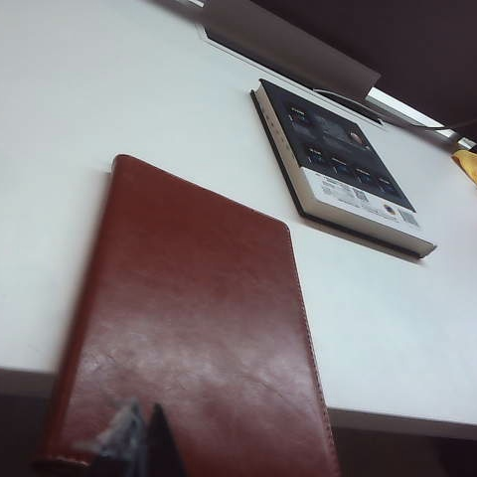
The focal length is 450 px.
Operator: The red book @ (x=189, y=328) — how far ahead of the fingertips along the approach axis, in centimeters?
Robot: 12.6 centimeters
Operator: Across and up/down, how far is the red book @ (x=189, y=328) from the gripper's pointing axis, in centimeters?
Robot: 0.9 centimeters to the right / 8.1 centimeters down
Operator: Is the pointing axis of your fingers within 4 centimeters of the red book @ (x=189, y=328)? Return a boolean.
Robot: False
